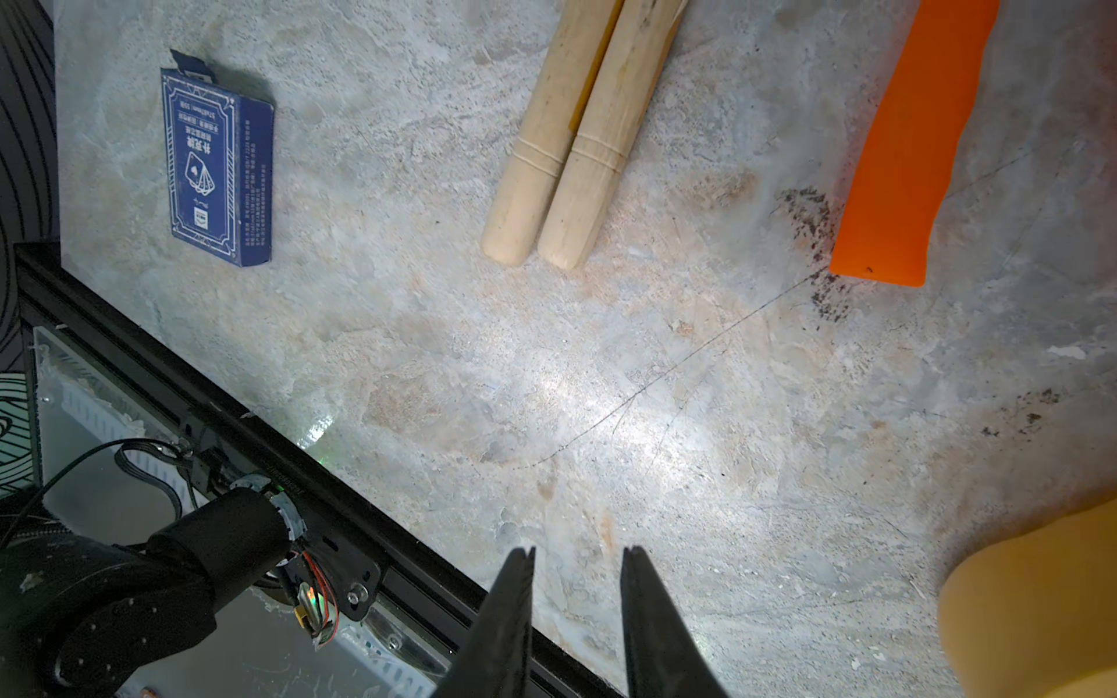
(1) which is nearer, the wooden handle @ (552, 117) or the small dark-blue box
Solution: The wooden handle
